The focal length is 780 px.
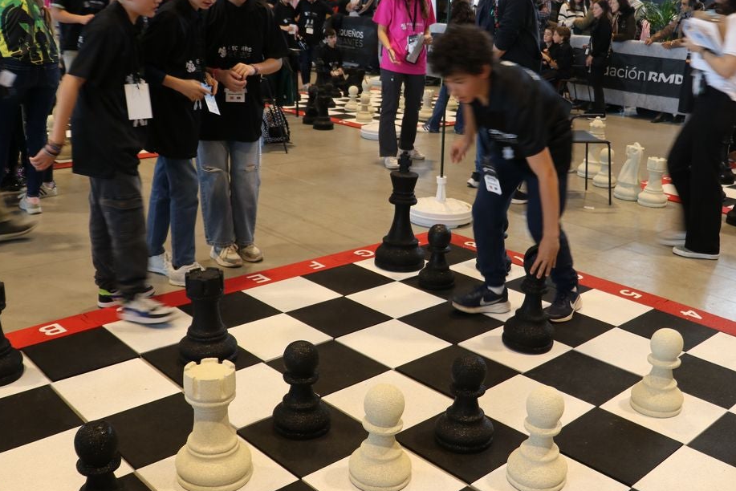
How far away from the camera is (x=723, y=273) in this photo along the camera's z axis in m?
3.70

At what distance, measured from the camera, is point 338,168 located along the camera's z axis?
570 cm

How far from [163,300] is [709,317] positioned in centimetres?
225

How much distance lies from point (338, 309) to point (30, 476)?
1366 mm

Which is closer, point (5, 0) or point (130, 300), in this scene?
point (130, 300)

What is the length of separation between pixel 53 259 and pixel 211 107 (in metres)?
1.14

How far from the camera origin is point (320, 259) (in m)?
3.73

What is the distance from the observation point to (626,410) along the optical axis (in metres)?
2.40

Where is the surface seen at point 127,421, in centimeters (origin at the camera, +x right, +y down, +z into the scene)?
(-69, 51, 229)

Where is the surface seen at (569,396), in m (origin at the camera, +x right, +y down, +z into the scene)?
(0.65, 0.49, 2.49)

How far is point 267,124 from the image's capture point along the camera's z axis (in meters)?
6.20

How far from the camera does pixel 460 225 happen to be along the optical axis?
434cm

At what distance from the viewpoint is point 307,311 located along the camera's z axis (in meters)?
3.10

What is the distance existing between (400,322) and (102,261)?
1171mm

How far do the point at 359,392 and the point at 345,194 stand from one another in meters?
2.59

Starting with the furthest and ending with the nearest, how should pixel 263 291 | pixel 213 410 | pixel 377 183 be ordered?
pixel 377 183 > pixel 263 291 > pixel 213 410

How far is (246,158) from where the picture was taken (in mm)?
3443

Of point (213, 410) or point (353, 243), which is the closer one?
point (213, 410)

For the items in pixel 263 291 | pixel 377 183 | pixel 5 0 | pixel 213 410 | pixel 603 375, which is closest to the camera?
pixel 213 410

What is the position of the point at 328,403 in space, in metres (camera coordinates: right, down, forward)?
(-0.12, 0.49, 2.41)

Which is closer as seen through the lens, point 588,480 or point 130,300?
point 588,480

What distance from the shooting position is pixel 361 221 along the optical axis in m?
4.38

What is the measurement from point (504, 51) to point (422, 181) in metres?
1.17
